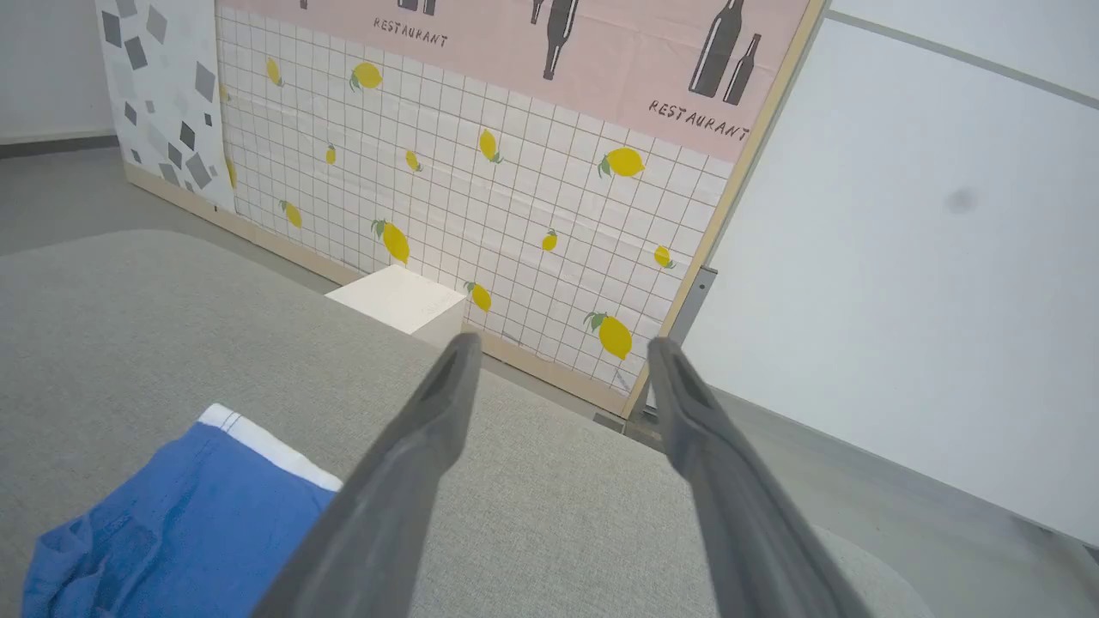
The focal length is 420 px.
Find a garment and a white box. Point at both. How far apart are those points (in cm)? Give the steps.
Garment: pixel (177, 550), depth ≈ 22.3 cm
White box: pixel (402, 299), depth ≈ 96.8 cm
Difference across the image ≈ 20.3 cm
Depth difference = 96.8 − 22.3 = 74.5 cm
Straight-line distance = √(difference across the image² + depth difference²) = √(20.3² + 74.5²) = 77.2 cm
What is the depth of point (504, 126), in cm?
84.8
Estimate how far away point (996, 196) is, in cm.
71.6
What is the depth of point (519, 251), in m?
0.95
